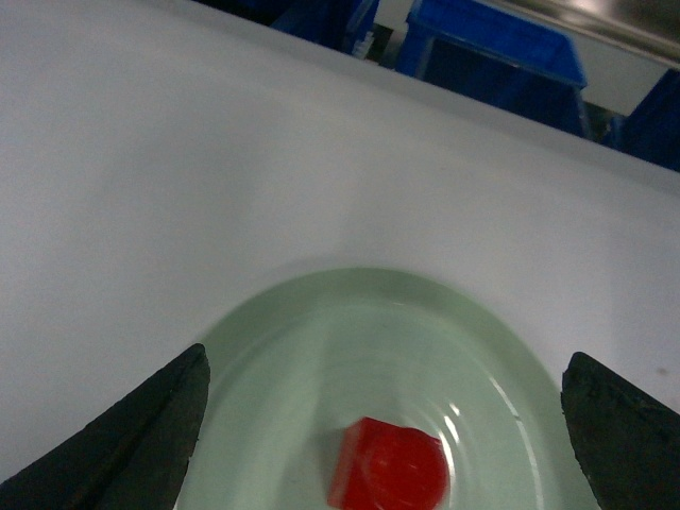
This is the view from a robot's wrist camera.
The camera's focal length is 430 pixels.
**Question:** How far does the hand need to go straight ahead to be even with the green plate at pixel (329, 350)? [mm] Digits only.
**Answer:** 73

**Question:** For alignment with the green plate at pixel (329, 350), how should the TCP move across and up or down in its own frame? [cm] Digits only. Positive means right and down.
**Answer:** (-1.9, 6.1)

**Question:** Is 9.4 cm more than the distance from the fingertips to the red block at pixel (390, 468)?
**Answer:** yes

